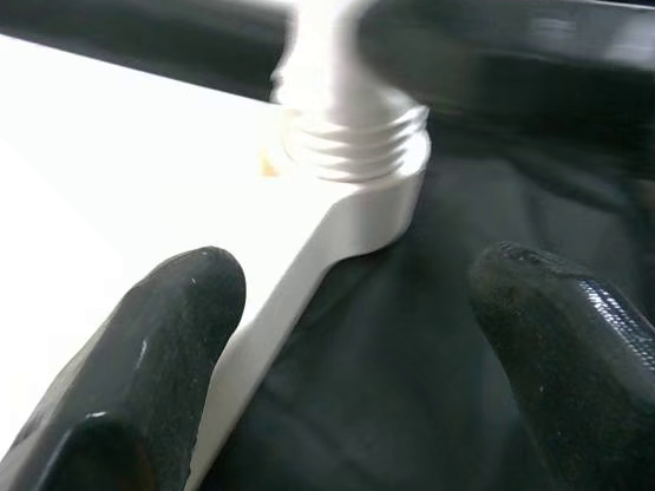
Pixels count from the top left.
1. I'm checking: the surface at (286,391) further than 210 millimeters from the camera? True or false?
false
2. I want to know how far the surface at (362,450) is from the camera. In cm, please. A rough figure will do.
13 centimeters
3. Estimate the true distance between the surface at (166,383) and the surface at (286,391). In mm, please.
80 millimeters
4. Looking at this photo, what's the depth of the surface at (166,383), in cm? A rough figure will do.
6 centimeters
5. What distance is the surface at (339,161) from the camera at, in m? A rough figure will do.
0.15 meters
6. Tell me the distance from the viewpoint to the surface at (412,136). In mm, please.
152 millimeters
